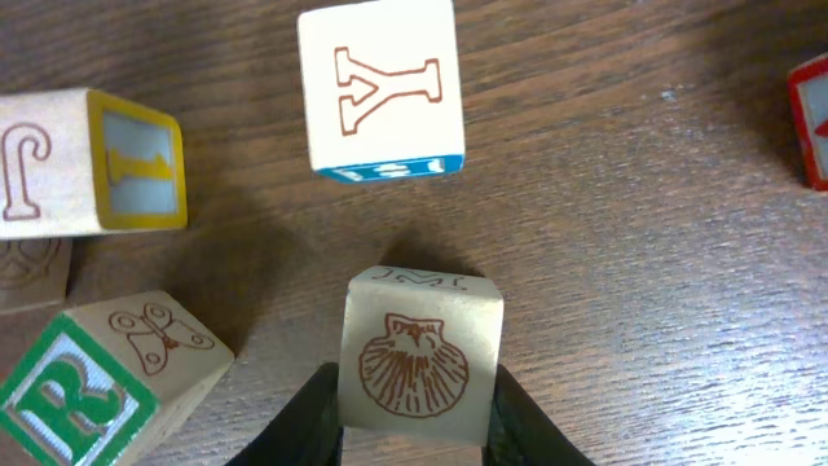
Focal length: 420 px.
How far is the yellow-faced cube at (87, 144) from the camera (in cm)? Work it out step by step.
Physical span ≈ 3.1 cm
Endpoints: (84, 90), (94, 233)
Span in pixels = √((94 − 84)² + (233 − 90)²) = 143 px
Depth = focal length × physical span ÷ span in pixels = 420 × 3.1 ÷ 143 = 9.1 cm
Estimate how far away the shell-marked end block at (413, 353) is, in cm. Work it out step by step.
Physical span ≈ 3.0 cm
Endpoints: (342, 345), (496, 363)
Span in pixels = √((496 − 342)² + (363 − 345)²) = 155 px
Depth = focal length × physical span ÷ span in pixels = 420 × 3.0 ÷ 155 = 8.1 cm
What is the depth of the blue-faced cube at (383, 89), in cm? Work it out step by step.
Physical span ≈ 3.1 cm
Endpoints: (305, 97), (460, 83)
Span in pixels = √((460 − 305)² + (97 − 83)²) = 156 px
Depth = focal length × physical span ÷ span in pixels = 420 × 3.1 ÷ 156 = 8.3 cm
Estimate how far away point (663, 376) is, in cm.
10.8
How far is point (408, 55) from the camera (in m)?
0.081
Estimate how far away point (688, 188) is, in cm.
10.6
